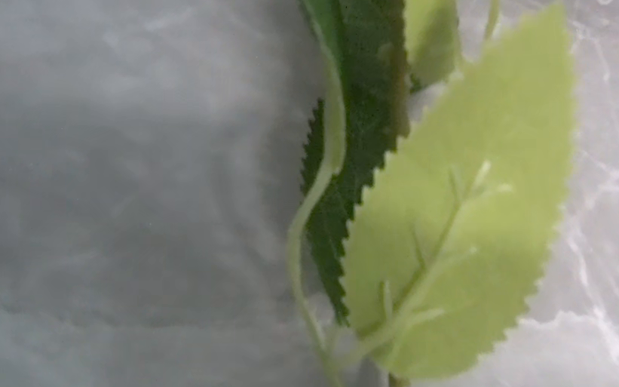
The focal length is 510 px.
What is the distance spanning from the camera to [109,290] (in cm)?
9.8

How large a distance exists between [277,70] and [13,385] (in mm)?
70

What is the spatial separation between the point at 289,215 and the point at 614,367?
0.259 ft

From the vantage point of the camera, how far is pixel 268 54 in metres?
0.107

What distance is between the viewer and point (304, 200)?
0.098 m

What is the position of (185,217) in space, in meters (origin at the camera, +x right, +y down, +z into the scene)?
(-0.022, 0.004, 0.101)

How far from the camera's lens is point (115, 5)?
10.6 centimetres

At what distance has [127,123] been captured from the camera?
0.337 ft

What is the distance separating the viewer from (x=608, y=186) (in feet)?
0.357

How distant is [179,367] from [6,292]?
31 mm

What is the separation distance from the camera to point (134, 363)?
0.315 feet

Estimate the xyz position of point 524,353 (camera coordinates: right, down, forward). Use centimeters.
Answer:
(4.6, 3.2, 10.1)

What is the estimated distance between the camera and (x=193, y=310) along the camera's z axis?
3.86 inches

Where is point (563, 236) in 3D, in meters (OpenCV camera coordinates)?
(0.058, 0.009, 0.106)

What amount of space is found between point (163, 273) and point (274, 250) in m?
0.020

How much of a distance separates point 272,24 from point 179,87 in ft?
0.072

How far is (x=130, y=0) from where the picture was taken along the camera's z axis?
0.107m
